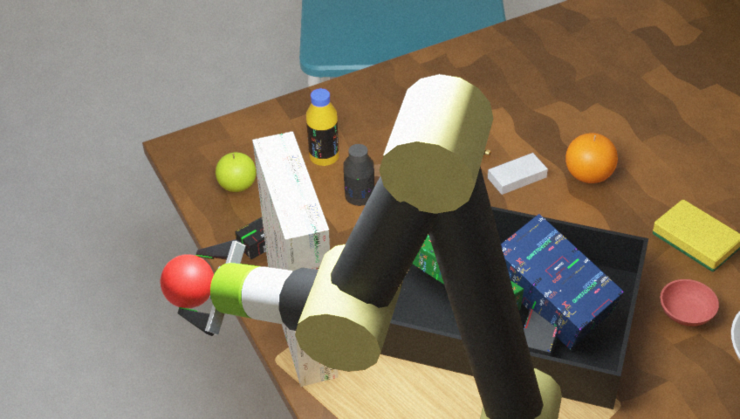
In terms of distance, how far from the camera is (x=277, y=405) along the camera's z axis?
7.823 ft

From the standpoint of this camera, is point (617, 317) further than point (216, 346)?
No

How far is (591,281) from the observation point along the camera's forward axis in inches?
64.56

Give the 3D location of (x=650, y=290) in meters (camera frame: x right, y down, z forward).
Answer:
(0.417, 0.120, 1.751)

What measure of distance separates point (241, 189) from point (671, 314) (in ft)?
2.283

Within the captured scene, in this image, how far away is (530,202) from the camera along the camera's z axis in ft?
6.192

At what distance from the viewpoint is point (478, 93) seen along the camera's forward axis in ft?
3.733

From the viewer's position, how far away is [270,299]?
1.271 metres

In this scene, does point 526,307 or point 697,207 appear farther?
point 697,207

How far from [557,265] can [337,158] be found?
0.476 meters

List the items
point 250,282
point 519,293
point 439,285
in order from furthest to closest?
point 439,285, point 519,293, point 250,282

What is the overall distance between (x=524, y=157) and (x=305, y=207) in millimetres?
581

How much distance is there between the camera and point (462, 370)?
1644mm

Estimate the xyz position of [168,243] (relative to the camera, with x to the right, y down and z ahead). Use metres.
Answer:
(-0.462, 0.077, 2.710)

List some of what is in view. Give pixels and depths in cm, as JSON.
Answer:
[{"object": "bowl", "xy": [688, 302], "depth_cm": 172.8}, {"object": "sponge", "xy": [697, 235], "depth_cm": 179.2}]

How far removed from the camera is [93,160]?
2.914 m

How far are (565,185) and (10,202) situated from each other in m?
1.482

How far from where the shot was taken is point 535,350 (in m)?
1.625
